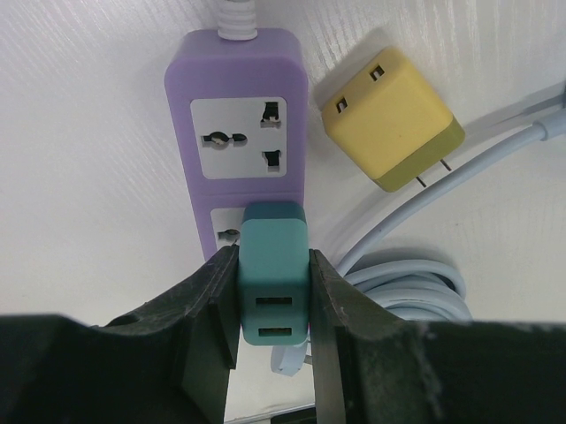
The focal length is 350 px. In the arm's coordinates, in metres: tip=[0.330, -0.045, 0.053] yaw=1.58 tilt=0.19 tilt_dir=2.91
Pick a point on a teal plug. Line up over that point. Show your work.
Teal plug: at (274, 278)
Where the gripper would land: (276, 252)
Error right in the picture ≈ 0.000 m
Error up in the picture ≈ 0.013 m, ignoring height (the point only appears below the landing spot because of the viewpoint)
Picture right, in the arm's axes = (cos(yaw), sin(yaw)) = (cos(1.58), sin(1.58)) = (-0.009, 1.000)
Picture up, in the arm's axes = (-sin(yaw), cos(yaw)) = (-1.000, -0.009)
Move = error right × picture right + error up × picture up = 0.000 × (-0.009, 1.000) + 0.013 × (-1.000, -0.009) = (-0.013, 0.000) m
Goal = tip + move = (0.330, -0.045) + (-0.013, 0.000) = (0.317, -0.045) m
Distance to move = √((-0.013)² + 0.000²) = 0.013 m
Lined up to begin with (within 0.02 m)? 0.013 < 0.02, so yes
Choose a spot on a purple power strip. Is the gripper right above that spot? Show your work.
Purple power strip: at (210, 66)
Where the gripper would land: (276, 252)
Error right in the picture ≈ -0.019 m
Error up in the picture ≈ 0.073 m
Picture right, in the arm's axes = (cos(yaw), sin(yaw)) = (cos(1.58), sin(1.58)) = (-0.009, 1.000)
Picture up, in the arm's axes = (-sin(yaw), cos(yaw)) = (-1.000, -0.009)
Move = error right × picture right + error up × picture up = -0.019 × (-0.009, 1.000) + 0.073 × (-1.000, -0.009) = (-0.073, -0.020) m
Goal = tip + move = (0.330, -0.045) + (-0.073, -0.020) = (0.257, -0.065) m
Distance to move = √((-0.073)² + (-0.020)²) = 0.076 m
Lined up (within 0.02 m)? 0.076 ≥ 0.02, so no
